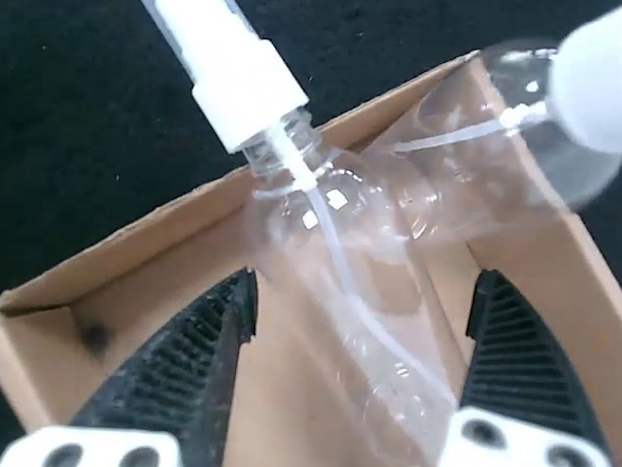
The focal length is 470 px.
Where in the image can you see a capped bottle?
(337, 248)

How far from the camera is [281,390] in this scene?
17.1 cm

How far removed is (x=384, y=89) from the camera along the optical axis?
0.632 feet

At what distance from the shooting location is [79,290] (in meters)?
0.147

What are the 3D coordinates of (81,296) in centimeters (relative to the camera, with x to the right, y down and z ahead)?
(-7.7, 2.1, 15.7)

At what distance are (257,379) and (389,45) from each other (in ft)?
0.472

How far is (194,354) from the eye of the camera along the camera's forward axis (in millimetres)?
100

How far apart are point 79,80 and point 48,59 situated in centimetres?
1.3

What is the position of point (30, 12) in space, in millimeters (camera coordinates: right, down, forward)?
(-101, -80, 164)

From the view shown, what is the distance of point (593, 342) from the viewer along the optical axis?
158 mm

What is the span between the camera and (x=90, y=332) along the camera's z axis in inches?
6.24

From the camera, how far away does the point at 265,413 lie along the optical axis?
169mm

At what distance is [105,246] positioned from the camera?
0.389 ft

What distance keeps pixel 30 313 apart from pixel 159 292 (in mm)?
45

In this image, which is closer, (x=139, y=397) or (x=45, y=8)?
(x=139, y=397)

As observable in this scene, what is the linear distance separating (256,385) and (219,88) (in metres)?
0.108

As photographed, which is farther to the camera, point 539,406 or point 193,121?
point 193,121
